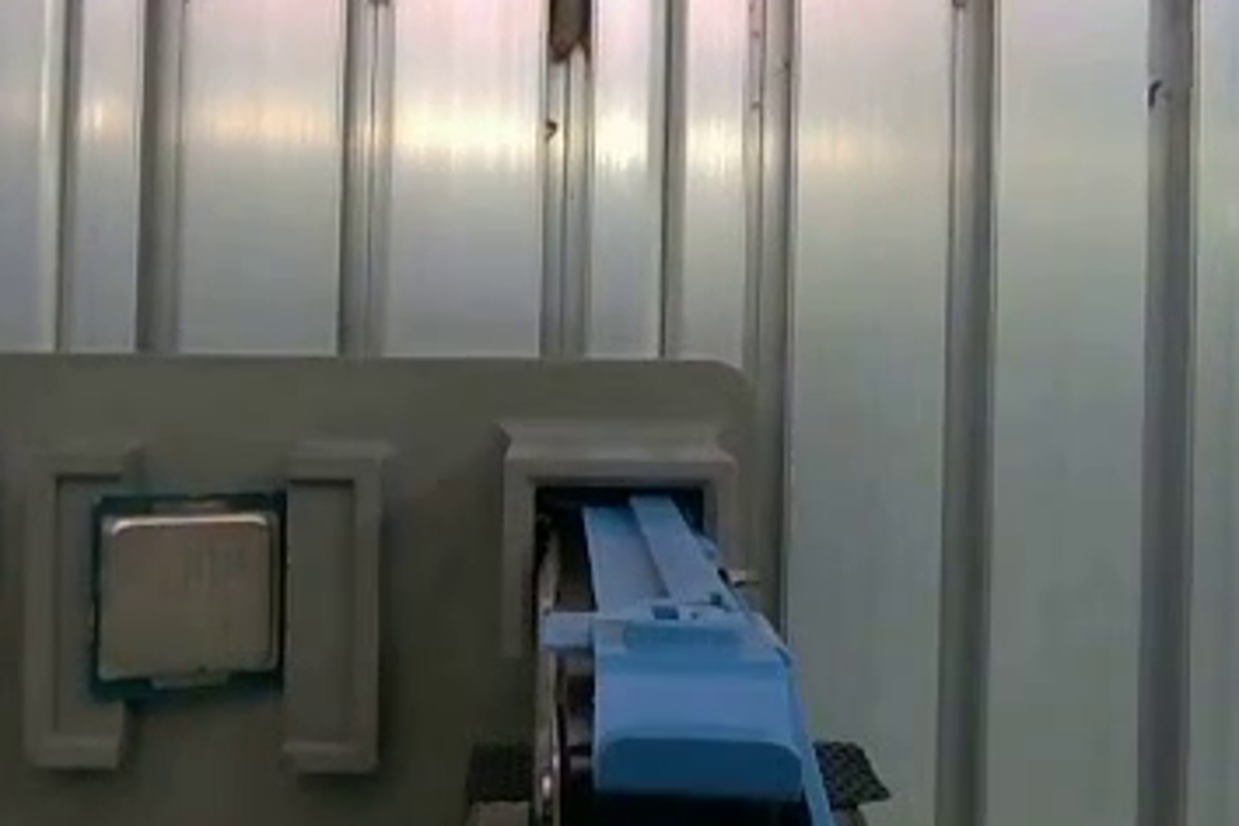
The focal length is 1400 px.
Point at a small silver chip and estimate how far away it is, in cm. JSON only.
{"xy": [183, 579], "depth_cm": 25.4}
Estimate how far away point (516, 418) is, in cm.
26.3
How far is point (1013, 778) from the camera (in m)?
0.272
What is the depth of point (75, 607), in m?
0.253
